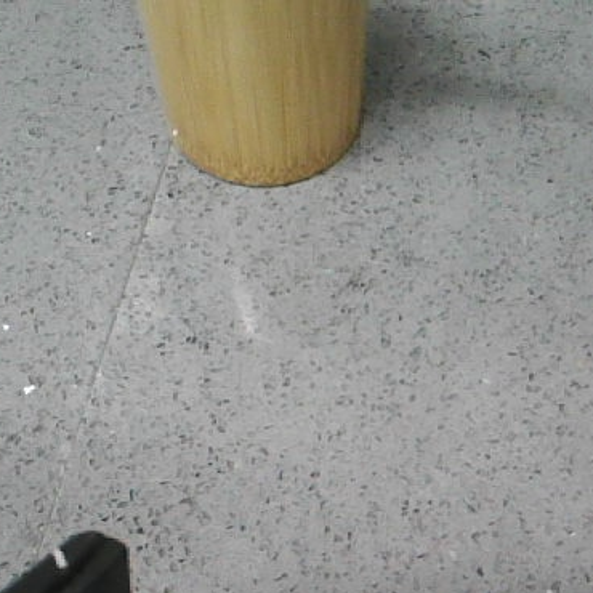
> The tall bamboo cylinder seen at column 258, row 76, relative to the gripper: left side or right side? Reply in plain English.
Compared with the jaws, the tall bamboo cylinder seen at column 258, row 76 is off to the left.
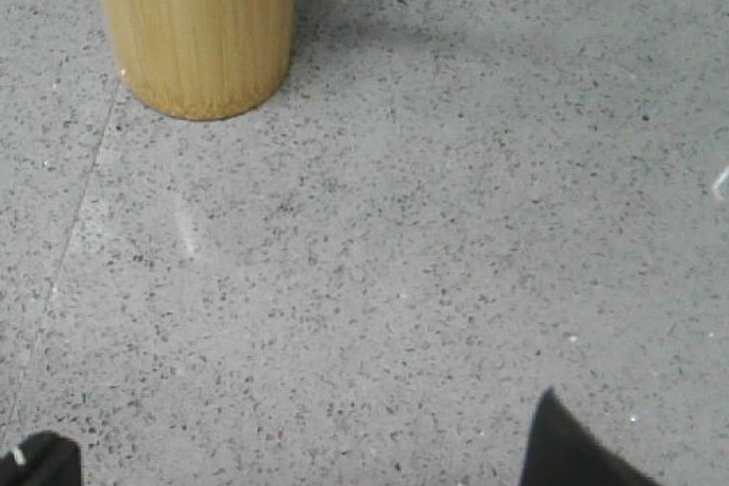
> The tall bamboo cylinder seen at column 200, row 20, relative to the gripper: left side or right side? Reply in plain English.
Compared with the jaws, the tall bamboo cylinder seen at column 200, row 20 is off to the left.
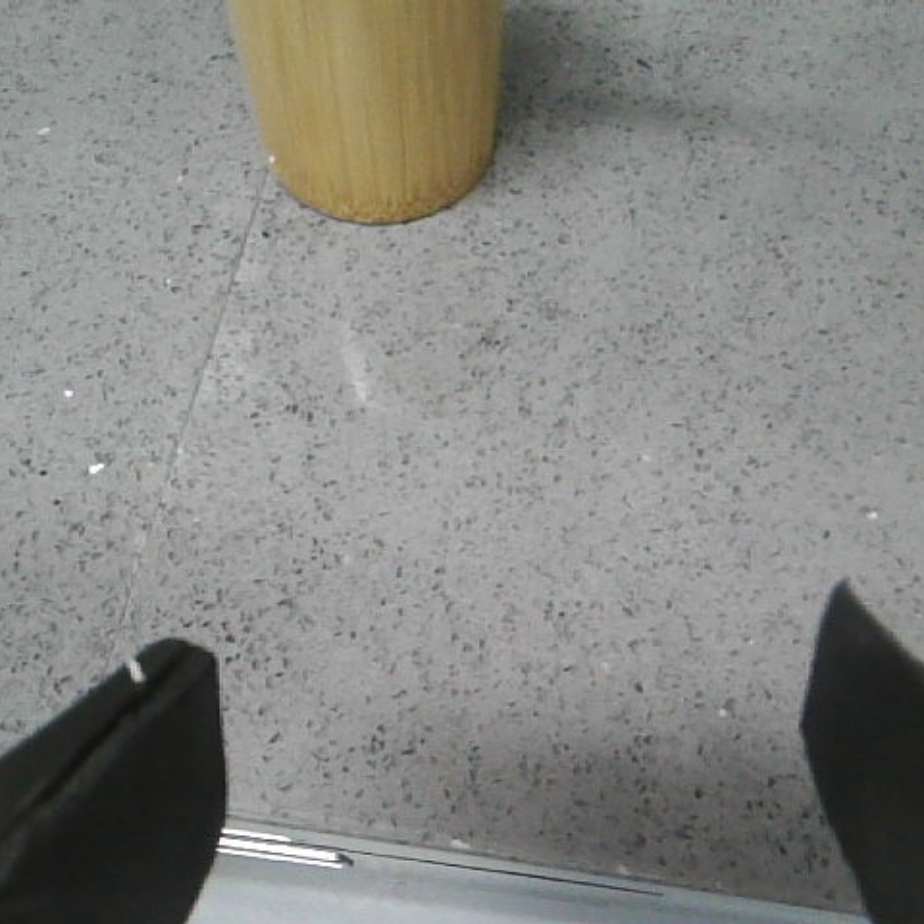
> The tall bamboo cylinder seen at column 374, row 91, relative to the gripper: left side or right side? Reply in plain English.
Compared with the jaws, the tall bamboo cylinder seen at column 374, row 91 is off to the left.
